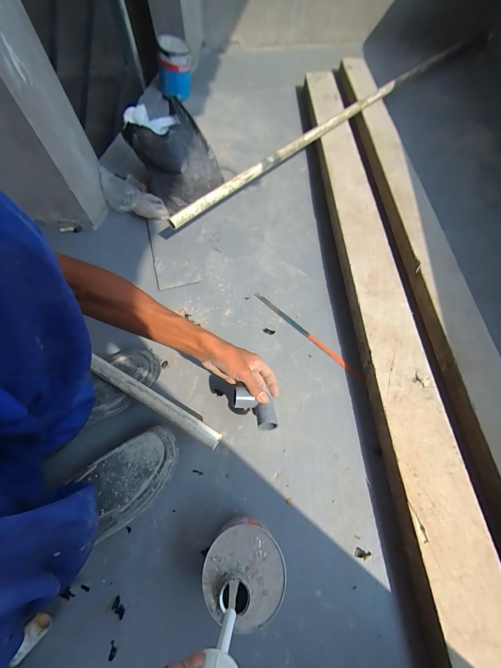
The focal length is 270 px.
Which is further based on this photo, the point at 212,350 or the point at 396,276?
the point at 396,276

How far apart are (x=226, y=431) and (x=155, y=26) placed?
138.1 centimetres

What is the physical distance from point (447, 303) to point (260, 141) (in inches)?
29.66

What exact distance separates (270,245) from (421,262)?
34.6 cm

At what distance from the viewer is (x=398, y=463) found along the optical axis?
0.418 m

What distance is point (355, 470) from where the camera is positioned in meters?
0.462

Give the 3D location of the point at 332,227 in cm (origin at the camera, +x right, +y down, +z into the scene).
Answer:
(21.2, -27.7, 70.2)

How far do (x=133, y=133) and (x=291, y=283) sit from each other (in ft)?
1.666

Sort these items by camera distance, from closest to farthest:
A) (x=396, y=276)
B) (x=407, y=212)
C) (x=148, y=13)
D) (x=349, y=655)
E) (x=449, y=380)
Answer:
1. (x=349, y=655)
2. (x=449, y=380)
3. (x=396, y=276)
4. (x=407, y=212)
5. (x=148, y=13)

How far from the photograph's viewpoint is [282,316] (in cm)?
59.6

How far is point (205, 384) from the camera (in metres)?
0.527

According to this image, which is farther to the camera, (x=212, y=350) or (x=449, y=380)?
(x=449, y=380)

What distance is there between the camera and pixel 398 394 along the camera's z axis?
1.524 feet

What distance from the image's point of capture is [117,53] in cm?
98.2

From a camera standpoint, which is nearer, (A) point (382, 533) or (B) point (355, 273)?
(A) point (382, 533)

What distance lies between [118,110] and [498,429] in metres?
1.614

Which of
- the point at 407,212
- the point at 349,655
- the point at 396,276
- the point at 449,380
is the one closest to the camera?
the point at 349,655

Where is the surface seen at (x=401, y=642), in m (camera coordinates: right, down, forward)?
(0.203, 0.415, 0.364)

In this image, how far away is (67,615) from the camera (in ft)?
1.252

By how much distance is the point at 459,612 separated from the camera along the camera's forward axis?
339 millimetres

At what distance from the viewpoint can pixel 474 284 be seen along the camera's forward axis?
636mm

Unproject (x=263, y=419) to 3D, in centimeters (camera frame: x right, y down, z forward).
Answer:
(1.9, 12.9, 41.0)

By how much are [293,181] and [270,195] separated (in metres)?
0.096
